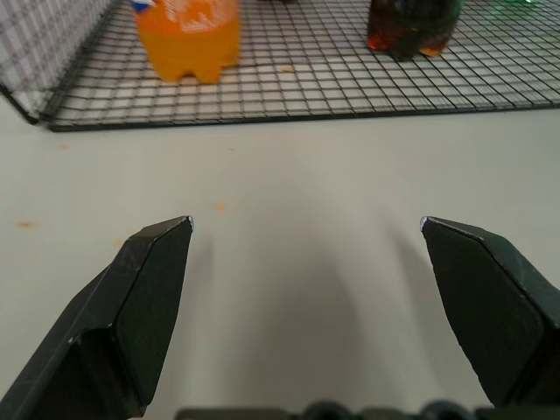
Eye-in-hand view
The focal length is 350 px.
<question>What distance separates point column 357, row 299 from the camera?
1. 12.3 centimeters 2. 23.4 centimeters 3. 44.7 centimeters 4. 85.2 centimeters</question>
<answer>1. 12.3 centimeters</answer>
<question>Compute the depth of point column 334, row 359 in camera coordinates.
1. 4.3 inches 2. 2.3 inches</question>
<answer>1. 4.3 inches</answer>
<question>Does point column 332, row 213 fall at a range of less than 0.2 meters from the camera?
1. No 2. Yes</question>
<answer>2. Yes</answer>
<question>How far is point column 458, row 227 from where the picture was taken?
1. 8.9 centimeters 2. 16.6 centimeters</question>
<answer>1. 8.9 centimeters</answer>
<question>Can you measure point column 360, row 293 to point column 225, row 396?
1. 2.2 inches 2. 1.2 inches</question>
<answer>1. 2.2 inches</answer>
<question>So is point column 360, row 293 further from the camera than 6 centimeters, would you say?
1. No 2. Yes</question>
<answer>2. Yes</answer>
